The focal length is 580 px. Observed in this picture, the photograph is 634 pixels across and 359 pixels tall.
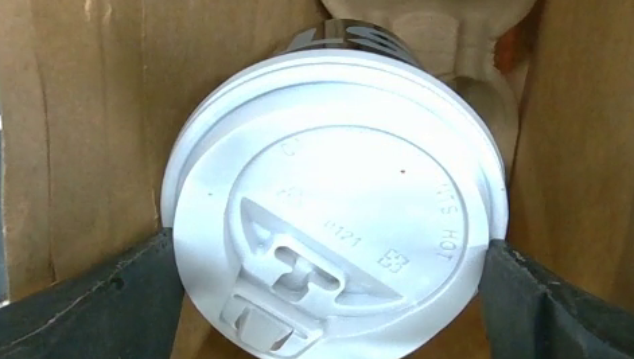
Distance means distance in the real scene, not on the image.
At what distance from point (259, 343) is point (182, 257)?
3.1 centimetres

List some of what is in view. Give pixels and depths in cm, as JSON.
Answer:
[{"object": "takeout coffee cup", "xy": [334, 225], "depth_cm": 13.9}]

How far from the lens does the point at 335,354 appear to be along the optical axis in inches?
6.07

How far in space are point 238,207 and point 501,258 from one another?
0.203ft

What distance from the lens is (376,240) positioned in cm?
13.9

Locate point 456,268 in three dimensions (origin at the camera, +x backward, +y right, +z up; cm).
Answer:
(-13.9, 3.4, -2.2)

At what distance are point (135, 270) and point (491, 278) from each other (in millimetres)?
76

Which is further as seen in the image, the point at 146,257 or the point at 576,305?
the point at 146,257

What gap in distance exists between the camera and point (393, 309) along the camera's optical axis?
148mm

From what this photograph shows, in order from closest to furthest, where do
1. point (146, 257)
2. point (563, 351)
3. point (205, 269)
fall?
point (563, 351), point (146, 257), point (205, 269)

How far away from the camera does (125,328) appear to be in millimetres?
112

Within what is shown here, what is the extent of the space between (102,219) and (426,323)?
0.272 feet

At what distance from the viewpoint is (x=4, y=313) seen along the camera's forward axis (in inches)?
3.77

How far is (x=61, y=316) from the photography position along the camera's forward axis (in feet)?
0.302

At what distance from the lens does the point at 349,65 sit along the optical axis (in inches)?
4.98

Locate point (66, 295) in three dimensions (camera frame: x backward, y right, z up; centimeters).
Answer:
(-10.2, -4.3, -2.0)

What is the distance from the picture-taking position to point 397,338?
15.0cm

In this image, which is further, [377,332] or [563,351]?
[377,332]
